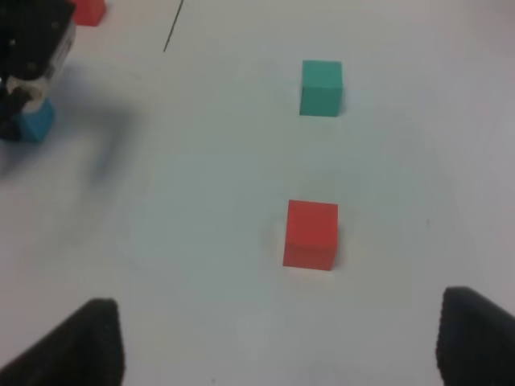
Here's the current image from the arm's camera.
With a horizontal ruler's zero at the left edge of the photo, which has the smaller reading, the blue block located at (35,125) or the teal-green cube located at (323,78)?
the blue block

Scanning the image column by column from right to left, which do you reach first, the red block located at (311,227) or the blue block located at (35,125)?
the red block

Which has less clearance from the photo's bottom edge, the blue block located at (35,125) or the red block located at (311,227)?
the red block

